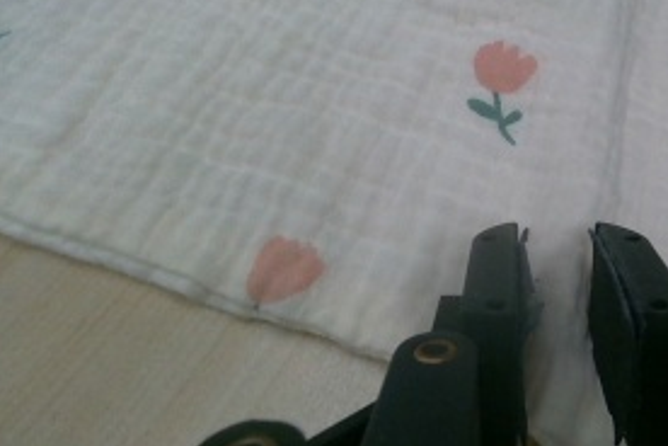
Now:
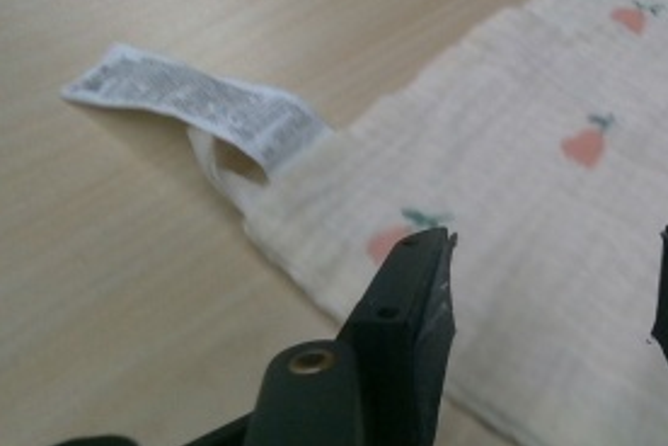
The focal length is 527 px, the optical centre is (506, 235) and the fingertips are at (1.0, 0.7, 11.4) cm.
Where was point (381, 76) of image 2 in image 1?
out of view
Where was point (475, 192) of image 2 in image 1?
[47, 1]
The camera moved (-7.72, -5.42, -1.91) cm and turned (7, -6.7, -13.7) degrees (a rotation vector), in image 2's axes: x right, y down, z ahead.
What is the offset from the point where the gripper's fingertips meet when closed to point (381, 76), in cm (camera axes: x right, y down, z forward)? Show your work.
Match in image 1: out of view, so can't triangulate
Depth ≈ 19.9 cm
Right of the camera = (x - centre x) * depth / focal length = (381 - 506) * 19.9 / 527 = -4.7 cm
Down from the camera = (y - centre y) * depth / focal length = (76 - 235) * 19.9 / 527 = -6.0 cm
From the fingertips = (right, down, depth) - fingertips = (-4.7, -6.0, 19.9) - (1.0, 0.7, 11.4) = (-5.7, -6.7, 8.5) cm
Between the fingers? no
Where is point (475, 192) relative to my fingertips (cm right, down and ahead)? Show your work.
Match in image 1: (47, 1)
Lens distortion: small
With the camera's turn undone = (47, 1) rotated by (-7, 6.7, 13.7) degrees = (216, 8)
Disparity in x = 216 - 475 = -259 px
Pixels from centre = 216 - 506 = -290 px
Depth = (focal length * move right - pixels from centre * move ahead) / disparity = (527 * (-7.72) - (-290) * (-1.91)) / (-259) = (-4068.44 - 553.9) / (-259) = -4622.34 / (-259) = 17.8 cm
Right of the camera = (x - centre x) * depth / focal length = (475 - 506) * 17.8 / 527 = -1.0 cm
Down from the camera = (y - centre y) * depth / focal length = (192 - 235) * 17.8 / 527 = -1.5 cm
From the fingertips = (right, down, depth) - fingertips = (-1.0, -1.5, 17.8) - (1.0, 0.7, 11.4) = (-2.0, -2.2, 6.4) cm
Between the fingers? no
